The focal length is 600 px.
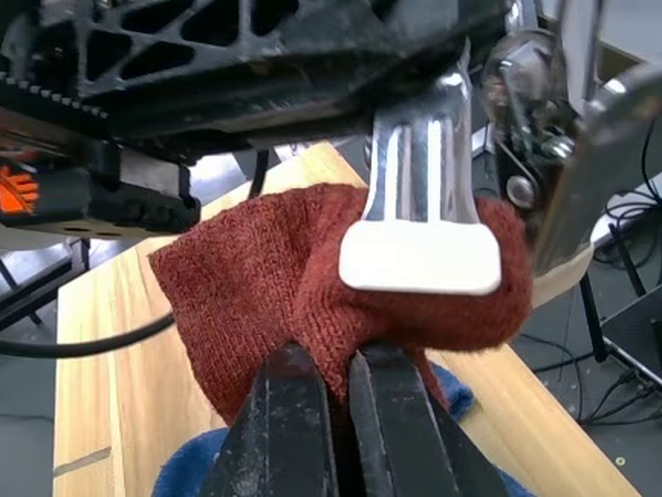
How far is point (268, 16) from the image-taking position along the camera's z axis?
0.313ft

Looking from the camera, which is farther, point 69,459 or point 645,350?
point 645,350

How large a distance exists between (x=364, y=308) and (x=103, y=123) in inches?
2.27

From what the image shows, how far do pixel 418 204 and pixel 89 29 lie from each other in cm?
6.6

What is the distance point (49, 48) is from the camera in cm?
11.1

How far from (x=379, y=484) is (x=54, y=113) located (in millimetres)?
76

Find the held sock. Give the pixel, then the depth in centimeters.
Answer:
(291, 294), 10.0 centimeters

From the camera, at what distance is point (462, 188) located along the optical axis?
9.3cm

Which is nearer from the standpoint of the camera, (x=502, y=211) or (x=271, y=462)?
(x=271, y=462)

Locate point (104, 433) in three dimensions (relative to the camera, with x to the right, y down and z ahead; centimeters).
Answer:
(-15.3, 12.5, 38.4)

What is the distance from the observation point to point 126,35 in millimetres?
104

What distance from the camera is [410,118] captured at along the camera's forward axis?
0.10m

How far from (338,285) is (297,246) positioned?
1.5cm

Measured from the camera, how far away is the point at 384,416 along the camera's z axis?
70mm

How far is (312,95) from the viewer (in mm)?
101

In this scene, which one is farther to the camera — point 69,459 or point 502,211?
point 69,459

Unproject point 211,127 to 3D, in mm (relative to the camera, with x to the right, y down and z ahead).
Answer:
(-22, -22, 111)

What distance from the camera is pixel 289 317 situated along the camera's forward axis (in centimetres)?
9.7
